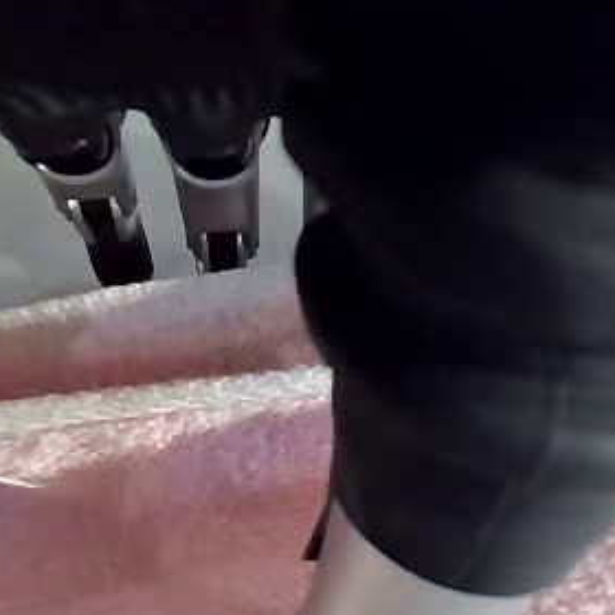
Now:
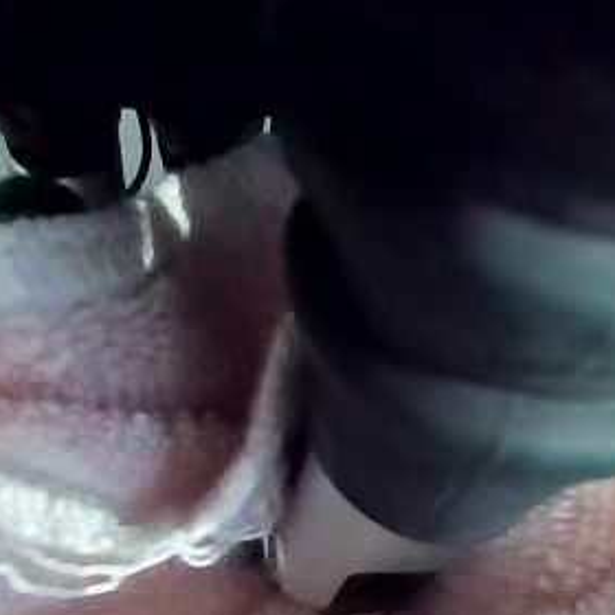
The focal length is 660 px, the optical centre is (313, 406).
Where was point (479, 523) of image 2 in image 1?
on the gripper
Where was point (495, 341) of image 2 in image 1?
on the gripper
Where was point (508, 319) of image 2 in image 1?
on the gripper
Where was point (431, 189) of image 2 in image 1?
on the gripper
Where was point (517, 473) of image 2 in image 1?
on the gripper
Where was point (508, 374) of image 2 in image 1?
on the gripper
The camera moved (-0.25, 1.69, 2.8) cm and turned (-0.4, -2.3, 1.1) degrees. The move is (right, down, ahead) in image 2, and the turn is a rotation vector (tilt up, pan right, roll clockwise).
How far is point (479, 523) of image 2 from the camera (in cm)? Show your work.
Match in image 1: it moves with the camera, so can't triangulate
Depth ≈ 7.1 cm
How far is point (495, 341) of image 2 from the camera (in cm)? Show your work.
Match in image 1: it moves with the camera, so can't triangulate
Depth ≈ 5.6 cm
